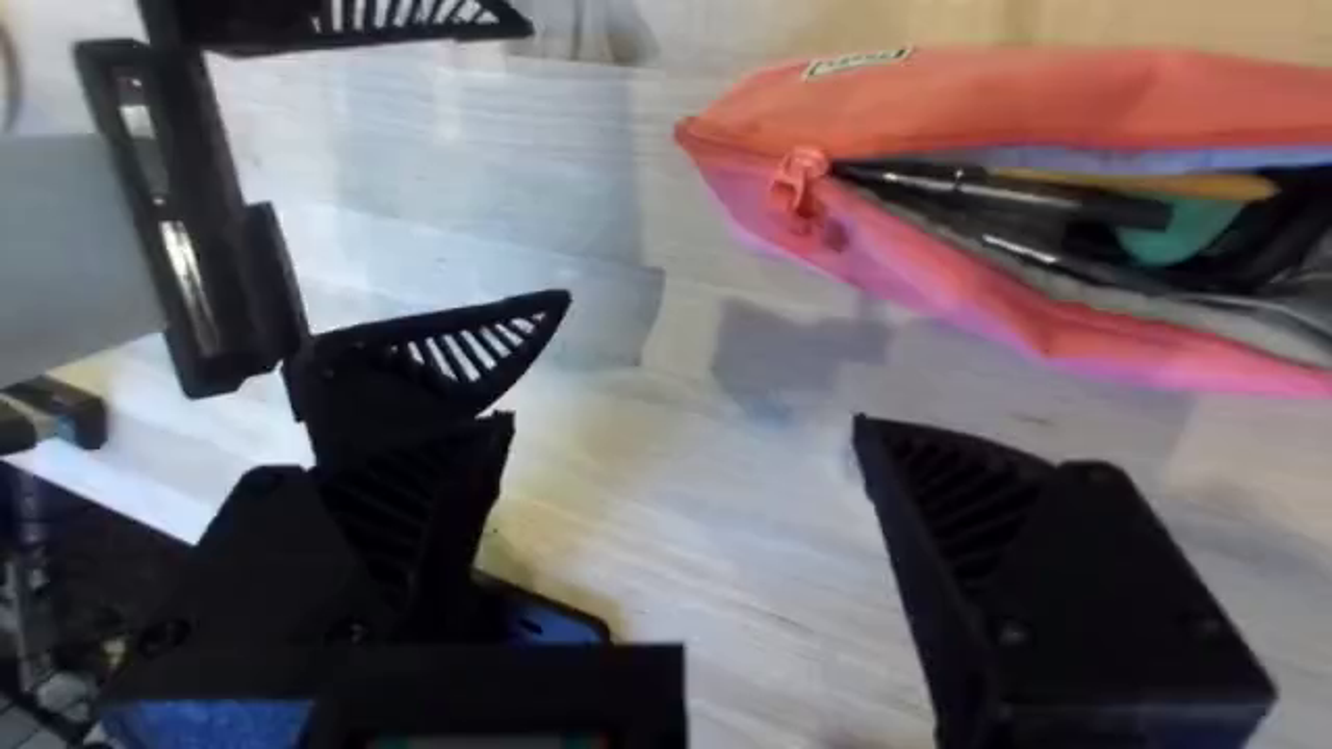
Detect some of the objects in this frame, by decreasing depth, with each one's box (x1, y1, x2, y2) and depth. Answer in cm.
- black pen: [872, 189, 1174, 295], 26.6 cm
- black pen: [832, 162, 1172, 231], 26.3 cm
- red pencil case: [676, 48, 1332, 395], 24.0 cm

